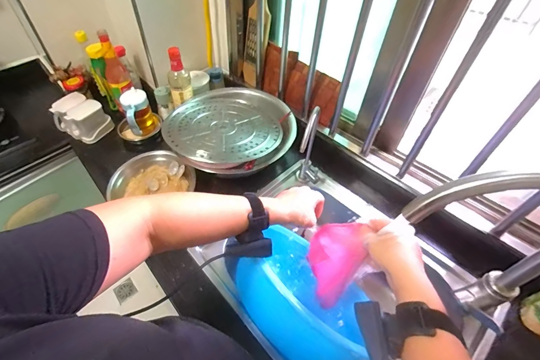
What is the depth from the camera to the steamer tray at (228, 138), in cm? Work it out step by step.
Edge pixels: (161, 132), (297, 132)
Physical size across the line of sight ~ 36.7 cm
Size in the image = 297 - 161 = 136 px
Focal length ~ 290 px
Depth = focal length * physical size / size in the image = 290 * 36.7 / 136 = 78.3 cm
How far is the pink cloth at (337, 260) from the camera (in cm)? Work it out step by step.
Edge pixels: (328, 223), (328, 308)
Physical size across the line of sight ~ 16.8 cm
Size in the image = 308 - 223 = 85 px
Depth = focal length * physical size / size in the image = 290 * 16.8 / 85 = 57.3 cm
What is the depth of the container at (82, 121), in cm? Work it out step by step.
Edge pixels: (64, 95), (98, 140)
Physical size across the line of sight ~ 18.4 cm
Size in the image = sqrt((98 - 64)**2 + (140 - 95)**2) = 56 px
Depth = focal length * physical size / size in the image = 290 * 18.4 / 56 = 95.3 cm
